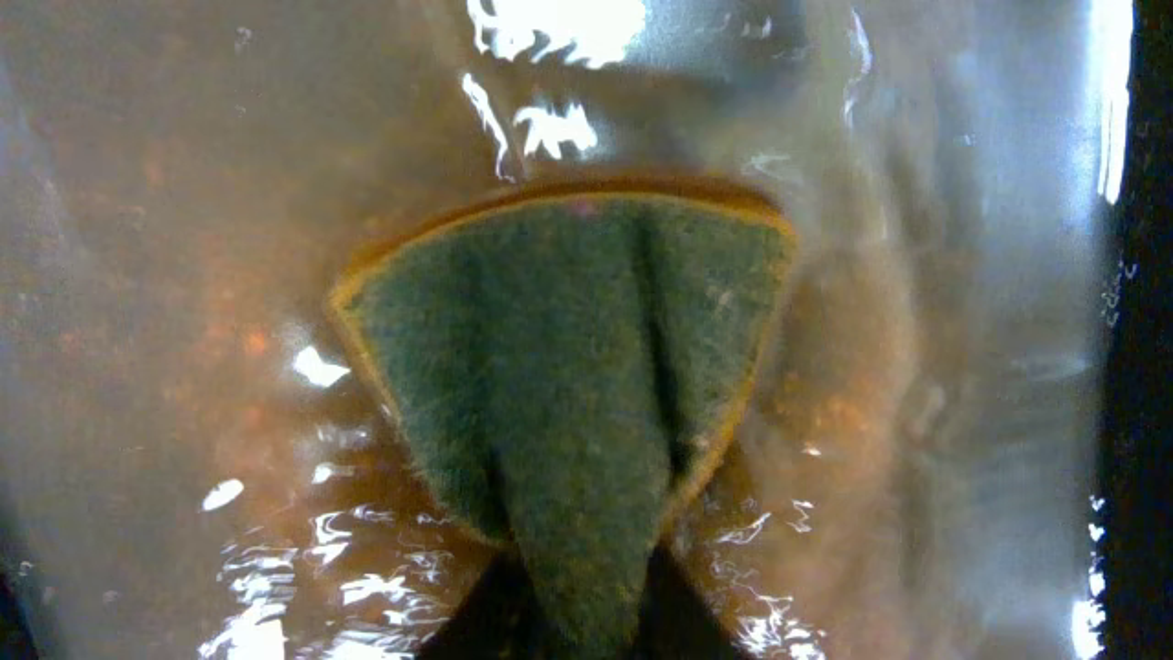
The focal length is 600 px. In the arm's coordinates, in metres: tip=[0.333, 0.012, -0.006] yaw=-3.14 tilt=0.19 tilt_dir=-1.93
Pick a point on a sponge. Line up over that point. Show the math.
Sponge: pixel (570, 358)
Where the gripper would land: (580, 546)
Error right in the picture ≈ -0.002 m
Error up in the picture ≈ 0.033 m
Picture right, in the arm's axes = (cos(yaw), sin(yaw)) = (cos(-3.14), sin(-3.14)) = (-1.000, -0.002)
Picture up, in the arm's axes = (-sin(yaw), cos(yaw)) = (0.002, -1.000)
Move = error right × picture right + error up × picture up = -0.002 × (-1.000, -0.002) + 0.033 × (0.002, -1.000) = (0.002, -0.033) m
Goal = tip + move = (0.333, 0.012) + (0.002, -0.033) = (0.335, -0.021) m
Distance to move = √(0.002² + (-0.033)²) = 0.033 m
Lined up before moving (within 0.02 m)? 0.033 ≥ 0.02, so no
